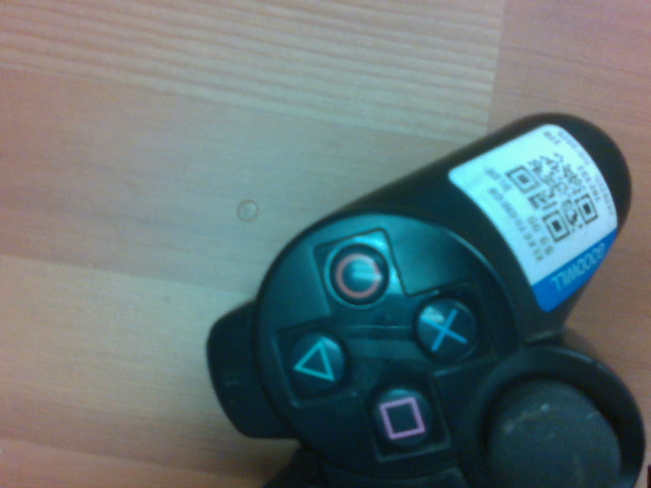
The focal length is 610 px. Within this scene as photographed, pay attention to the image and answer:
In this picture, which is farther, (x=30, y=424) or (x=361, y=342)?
(x=30, y=424)

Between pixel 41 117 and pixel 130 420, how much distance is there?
3.03 inches

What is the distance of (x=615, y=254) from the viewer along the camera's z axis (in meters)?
0.15

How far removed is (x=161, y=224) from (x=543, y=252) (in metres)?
0.09

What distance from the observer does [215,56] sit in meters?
0.15

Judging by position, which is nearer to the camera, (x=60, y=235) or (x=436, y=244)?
(x=436, y=244)

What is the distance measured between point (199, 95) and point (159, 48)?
0.59 inches

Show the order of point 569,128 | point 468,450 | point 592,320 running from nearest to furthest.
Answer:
point 468,450
point 569,128
point 592,320

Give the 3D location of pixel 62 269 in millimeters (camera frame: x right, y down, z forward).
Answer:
(-64, 8, 151)

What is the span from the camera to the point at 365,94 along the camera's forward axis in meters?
0.15

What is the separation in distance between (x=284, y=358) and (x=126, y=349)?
0.208 ft

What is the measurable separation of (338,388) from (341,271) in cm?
1.9

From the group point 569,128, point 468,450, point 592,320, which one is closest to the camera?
point 468,450

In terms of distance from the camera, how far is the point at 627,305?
0.492 feet

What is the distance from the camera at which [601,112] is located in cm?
15.0

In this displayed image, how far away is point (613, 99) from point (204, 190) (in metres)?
0.10

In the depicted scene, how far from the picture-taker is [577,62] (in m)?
0.15

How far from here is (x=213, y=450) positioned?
0.494 feet

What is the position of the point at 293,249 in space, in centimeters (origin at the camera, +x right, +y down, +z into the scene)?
(-0.6, 0.2, 10.3)

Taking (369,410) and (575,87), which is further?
(575,87)

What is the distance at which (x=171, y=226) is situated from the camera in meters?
0.15

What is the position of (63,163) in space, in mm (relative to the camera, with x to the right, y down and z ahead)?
(-64, -18, 151)

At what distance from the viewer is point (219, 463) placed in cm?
15.0
